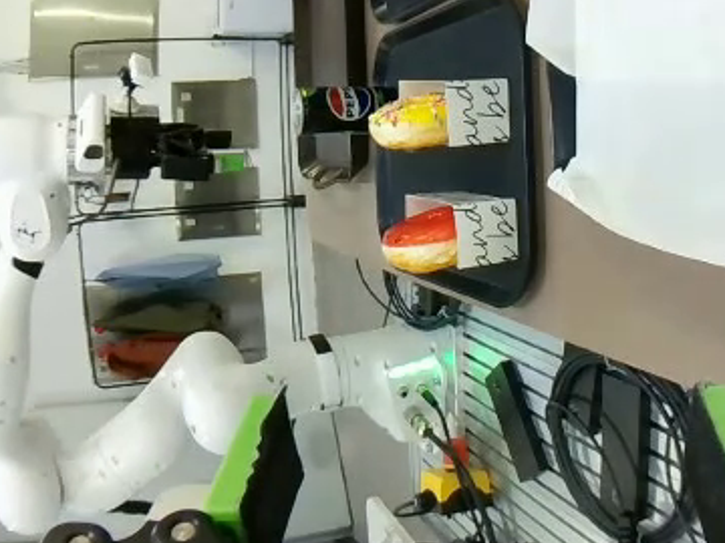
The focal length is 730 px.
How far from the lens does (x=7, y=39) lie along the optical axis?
339.3cm

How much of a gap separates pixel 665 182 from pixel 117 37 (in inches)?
143.02

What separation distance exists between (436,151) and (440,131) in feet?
0.361

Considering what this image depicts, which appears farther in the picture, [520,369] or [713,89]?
[520,369]

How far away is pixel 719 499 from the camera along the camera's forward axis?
0.103 meters

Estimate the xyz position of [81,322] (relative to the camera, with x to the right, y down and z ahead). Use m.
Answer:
(-1.502, 0.289, 3.739)

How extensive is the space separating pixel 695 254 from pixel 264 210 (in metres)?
3.548

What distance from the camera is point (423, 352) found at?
1041 millimetres

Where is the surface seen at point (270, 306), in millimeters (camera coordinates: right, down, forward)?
(-493, 191, 3915)

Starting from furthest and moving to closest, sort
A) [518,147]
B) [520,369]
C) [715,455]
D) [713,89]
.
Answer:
[520,369] > [518,147] > [713,89] > [715,455]

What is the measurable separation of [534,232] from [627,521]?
0.973ft

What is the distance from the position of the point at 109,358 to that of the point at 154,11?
1827mm

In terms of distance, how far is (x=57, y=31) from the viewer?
135.50 inches

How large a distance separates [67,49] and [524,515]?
3.449m

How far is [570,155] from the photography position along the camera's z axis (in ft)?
1.552

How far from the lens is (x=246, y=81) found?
3.689 meters

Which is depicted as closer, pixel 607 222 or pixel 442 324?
pixel 607 222

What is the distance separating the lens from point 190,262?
3.784 meters

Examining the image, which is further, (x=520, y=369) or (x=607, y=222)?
(x=520, y=369)

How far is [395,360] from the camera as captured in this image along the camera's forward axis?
1.043 m

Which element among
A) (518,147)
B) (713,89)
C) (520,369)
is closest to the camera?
(713,89)

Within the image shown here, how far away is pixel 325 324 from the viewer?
3.922 m

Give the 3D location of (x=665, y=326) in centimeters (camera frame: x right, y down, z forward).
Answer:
(18.3, 3.6, 42.1)
